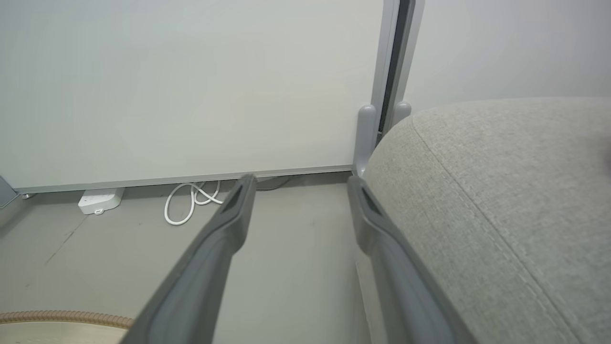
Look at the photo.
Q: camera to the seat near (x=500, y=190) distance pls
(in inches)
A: 5.8 in.
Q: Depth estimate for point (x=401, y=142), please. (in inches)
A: 9.8 in.
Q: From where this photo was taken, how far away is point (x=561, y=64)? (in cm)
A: 48.9 cm.
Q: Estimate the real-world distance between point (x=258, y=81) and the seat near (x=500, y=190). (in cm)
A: 43.5 cm.
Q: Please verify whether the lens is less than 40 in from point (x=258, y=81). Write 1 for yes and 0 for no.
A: 1
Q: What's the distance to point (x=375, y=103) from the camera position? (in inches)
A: 20.6 in.
